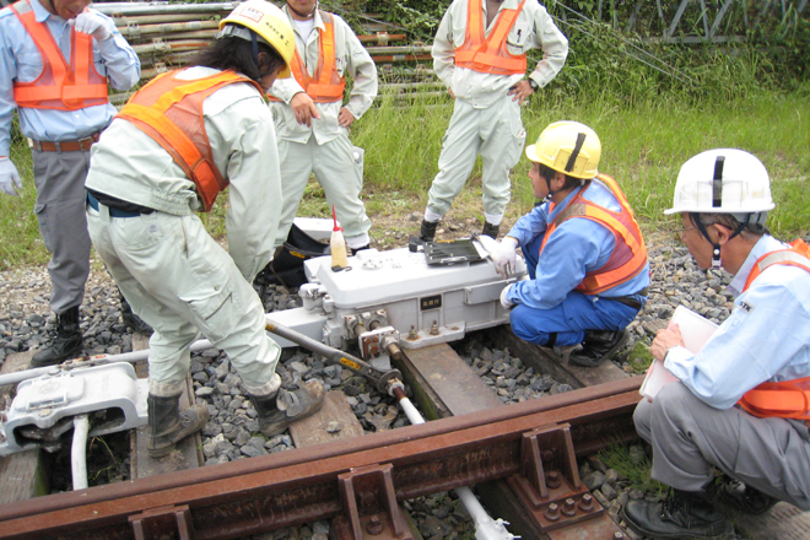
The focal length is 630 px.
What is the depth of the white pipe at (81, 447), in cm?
269.7
